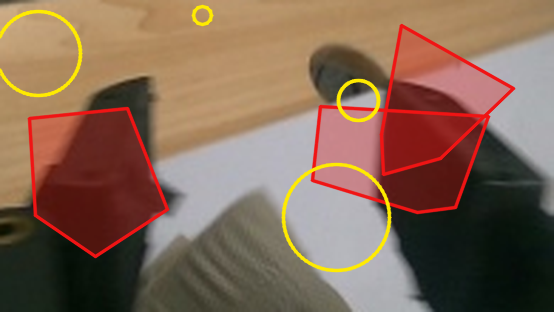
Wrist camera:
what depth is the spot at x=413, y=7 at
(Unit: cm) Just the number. 38.2
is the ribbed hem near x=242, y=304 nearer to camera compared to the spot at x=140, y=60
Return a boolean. True
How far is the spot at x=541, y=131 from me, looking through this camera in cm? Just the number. 33.1
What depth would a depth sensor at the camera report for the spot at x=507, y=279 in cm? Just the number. 7.7
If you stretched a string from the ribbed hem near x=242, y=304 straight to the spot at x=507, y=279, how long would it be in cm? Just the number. 13.7
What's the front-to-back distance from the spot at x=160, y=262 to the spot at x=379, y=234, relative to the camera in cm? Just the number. 4.7
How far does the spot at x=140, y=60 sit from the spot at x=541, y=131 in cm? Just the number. 20.6
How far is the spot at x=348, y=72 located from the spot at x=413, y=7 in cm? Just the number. 8.6
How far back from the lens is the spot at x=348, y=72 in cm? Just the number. 32.7
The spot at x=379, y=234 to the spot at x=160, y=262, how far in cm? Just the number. 9.1
